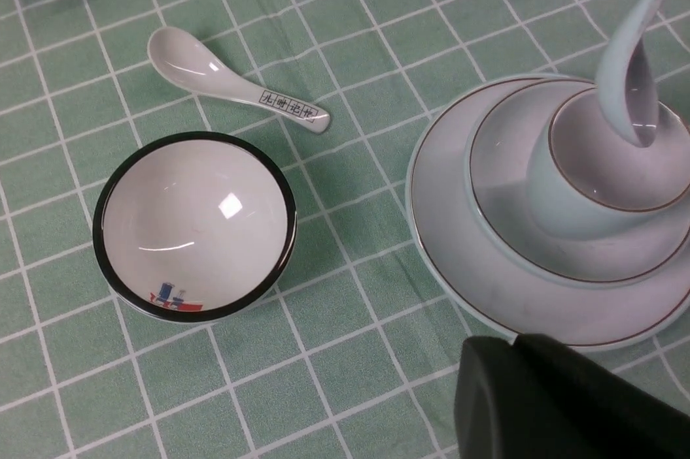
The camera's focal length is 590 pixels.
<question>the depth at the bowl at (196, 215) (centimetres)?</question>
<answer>The depth is 36.1 cm.</answer>
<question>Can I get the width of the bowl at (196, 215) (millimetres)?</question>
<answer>roughly 112 mm</answer>
